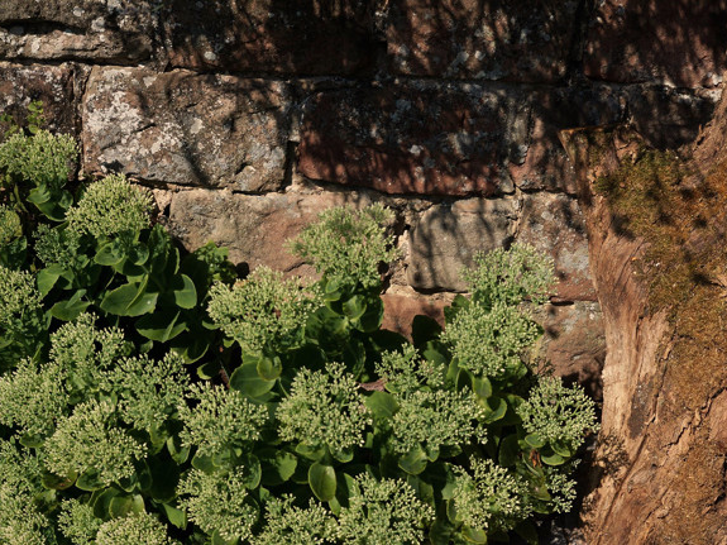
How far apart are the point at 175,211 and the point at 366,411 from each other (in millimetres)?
1214

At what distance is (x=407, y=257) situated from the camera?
9.79ft

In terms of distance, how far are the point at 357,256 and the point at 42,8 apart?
1.55m

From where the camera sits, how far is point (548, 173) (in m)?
2.85

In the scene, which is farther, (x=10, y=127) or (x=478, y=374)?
(x=10, y=127)

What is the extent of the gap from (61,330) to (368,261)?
974 millimetres

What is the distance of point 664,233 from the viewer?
2339 millimetres

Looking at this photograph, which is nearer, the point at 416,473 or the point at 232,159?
the point at 416,473

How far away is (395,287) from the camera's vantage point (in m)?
3.03

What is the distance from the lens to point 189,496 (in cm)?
238

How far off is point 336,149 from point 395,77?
0.34 metres

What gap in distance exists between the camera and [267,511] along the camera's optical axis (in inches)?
86.0

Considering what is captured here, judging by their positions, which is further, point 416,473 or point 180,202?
point 180,202

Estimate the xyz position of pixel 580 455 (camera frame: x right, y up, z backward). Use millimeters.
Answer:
(823, -695, -2893)

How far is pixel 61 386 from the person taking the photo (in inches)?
89.0

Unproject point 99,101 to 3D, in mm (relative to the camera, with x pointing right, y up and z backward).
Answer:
(-976, 631, -2771)

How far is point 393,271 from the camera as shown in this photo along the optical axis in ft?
9.88

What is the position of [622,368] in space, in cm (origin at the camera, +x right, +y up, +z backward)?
(83, -31, -246)

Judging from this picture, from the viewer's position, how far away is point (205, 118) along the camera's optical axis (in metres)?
2.78

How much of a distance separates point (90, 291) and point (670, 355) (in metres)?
1.87

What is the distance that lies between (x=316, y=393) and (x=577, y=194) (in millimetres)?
1191
